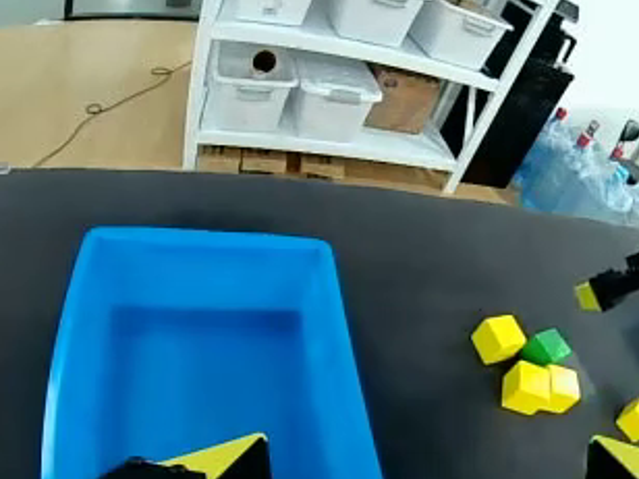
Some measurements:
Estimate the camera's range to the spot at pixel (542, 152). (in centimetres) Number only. 183.4
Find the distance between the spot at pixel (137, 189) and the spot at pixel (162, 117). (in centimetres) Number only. 150.4
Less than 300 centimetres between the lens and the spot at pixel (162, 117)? yep
